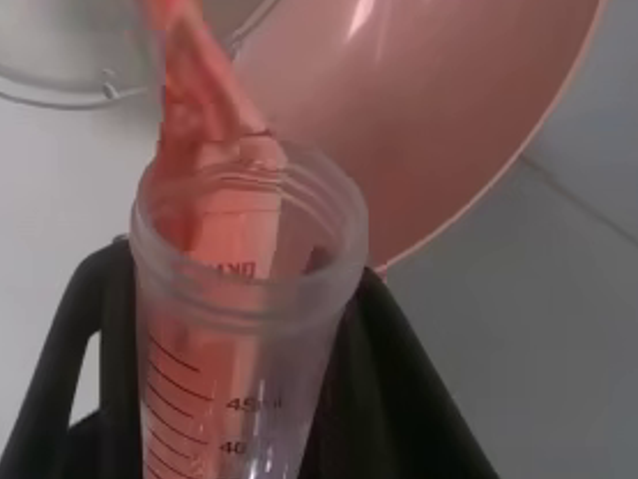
measured depth of the tube located at (233, 344) (centimetres) = 11
the point at (325, 70) distance from lens (centimetres) = 29
3D distance between the point at (365, 394) and the tube located at (233, 344) (centimetres) = 2
the point at (316, 12) depth (from camera) (centimetres) = 27
